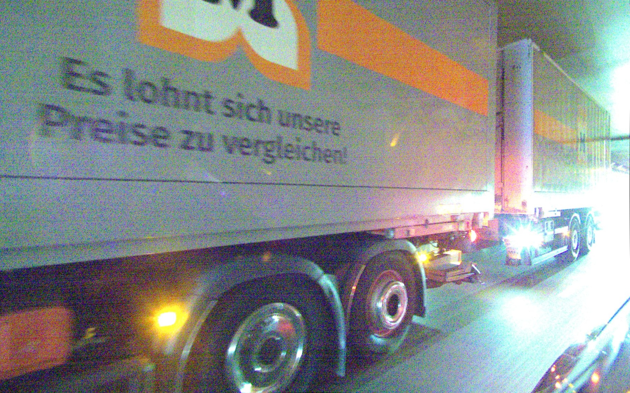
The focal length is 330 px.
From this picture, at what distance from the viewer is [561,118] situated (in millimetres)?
6345

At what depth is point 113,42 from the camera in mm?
1451

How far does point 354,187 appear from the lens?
2511mm

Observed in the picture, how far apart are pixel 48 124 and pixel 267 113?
1025mm

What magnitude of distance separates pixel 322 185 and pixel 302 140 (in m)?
0.33

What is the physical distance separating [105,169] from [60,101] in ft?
1.00

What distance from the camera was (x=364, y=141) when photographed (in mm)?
2583

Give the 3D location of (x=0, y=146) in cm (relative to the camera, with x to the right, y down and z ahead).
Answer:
(-115, -17, 120)

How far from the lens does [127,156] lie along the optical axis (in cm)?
145

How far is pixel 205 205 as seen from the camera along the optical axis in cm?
160

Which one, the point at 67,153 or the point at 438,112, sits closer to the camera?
the point at 67,153

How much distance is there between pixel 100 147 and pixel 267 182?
823 millimetres

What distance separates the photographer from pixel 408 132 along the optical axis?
2.97 m

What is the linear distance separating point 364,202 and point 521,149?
424 cm

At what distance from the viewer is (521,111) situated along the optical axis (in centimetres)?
539

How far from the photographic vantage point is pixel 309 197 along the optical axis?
2.18m

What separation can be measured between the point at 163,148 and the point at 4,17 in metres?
0.69

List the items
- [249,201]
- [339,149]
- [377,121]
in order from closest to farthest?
[249,201] → [339,149] → [377,121]

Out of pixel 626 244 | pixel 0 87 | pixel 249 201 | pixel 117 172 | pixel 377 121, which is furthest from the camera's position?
pixel 626 244

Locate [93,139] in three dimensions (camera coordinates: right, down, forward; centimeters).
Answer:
(-92, -22, 137)

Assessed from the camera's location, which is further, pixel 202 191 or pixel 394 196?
pixel 394 196

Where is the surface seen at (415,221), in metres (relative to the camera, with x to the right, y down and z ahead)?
(1.01, 0.27, 3.14)

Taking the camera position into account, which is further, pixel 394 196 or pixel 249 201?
pixel 394 196
